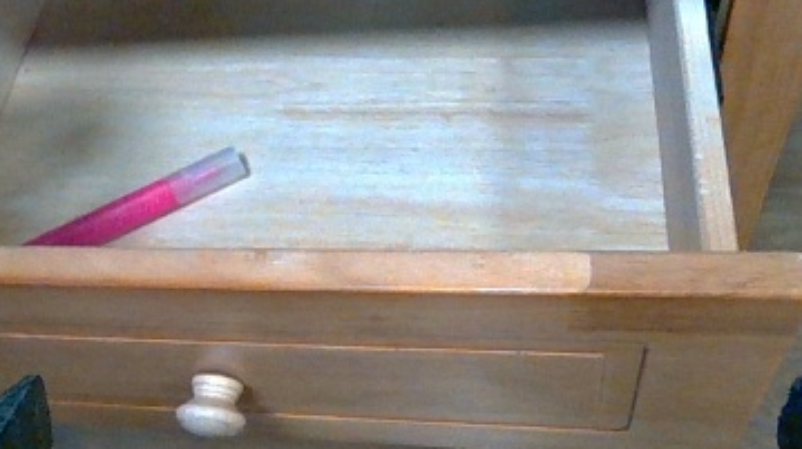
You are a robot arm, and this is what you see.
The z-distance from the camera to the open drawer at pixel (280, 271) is 25.8 centimeters.
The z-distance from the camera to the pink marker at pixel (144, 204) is 41.0 centimeters.
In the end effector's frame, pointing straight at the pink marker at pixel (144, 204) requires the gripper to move down.
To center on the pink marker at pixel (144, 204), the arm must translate left.
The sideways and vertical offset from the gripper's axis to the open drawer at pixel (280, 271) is 2.1 centimeters left and 7.7 centimeters down.
